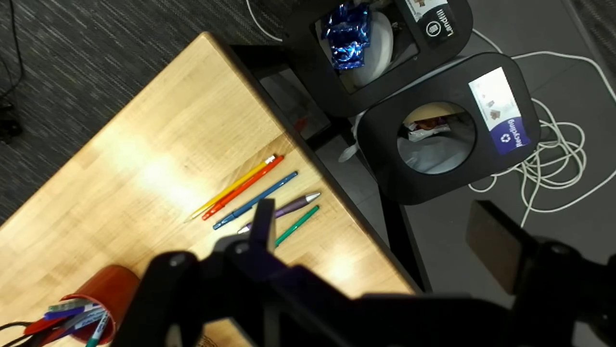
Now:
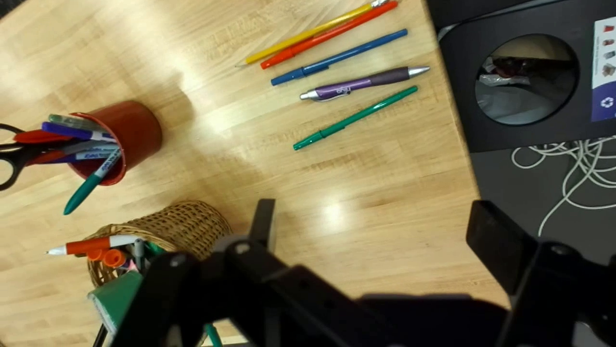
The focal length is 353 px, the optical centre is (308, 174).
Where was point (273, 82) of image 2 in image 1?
[214, 227]
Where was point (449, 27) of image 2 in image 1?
[361, 113]
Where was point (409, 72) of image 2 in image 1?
[306, 199]
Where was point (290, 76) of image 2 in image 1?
[226, 220]
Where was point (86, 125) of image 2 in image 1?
[78, 303]
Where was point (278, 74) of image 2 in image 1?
[217, 221]
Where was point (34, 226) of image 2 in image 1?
out of view
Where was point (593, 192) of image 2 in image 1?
[550, 195]
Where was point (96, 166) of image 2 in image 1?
[93, 330]
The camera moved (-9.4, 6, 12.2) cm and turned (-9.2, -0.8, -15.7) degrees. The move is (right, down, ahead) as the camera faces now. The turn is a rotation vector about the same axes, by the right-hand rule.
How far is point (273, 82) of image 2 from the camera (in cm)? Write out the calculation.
In image 1: (214, 227)
Lens distortion: small
Without the rotation = (214, 227) rotated by (9.2, 0.8, 15.7) degrees = (217, 144)
Shift in y = 144 − 82 = 62 px
Pixels from centre = 144 − 174 = -30 px
Depth = (focal length × move down − pixels from centre × move ahead) / shift = (353 × 6 − (-30) × 12.2) / 62 = (2118 − (-366)) / 62 = 2484 / 62 = 40.1 cm
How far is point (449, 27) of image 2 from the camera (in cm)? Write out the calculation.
In image 1: (361, 113)
Lens distortion: small
Without the rotation = (361, 113) rotated by (9.2, 0.8, 15.7) degrees = (391, 71)
Shift in x = 391 − 449 = -58 px
Pixels from centre = 391 − 308 = 83 px
Depth = (focal length × move right − pixels from centre × move ahead) / shift = (353 × (-9.4) − 83 × 12.2) / (-58) = (-3318.2 − 1012.6) / (-58) = -4330.8 / (-58) = 74.7 cm
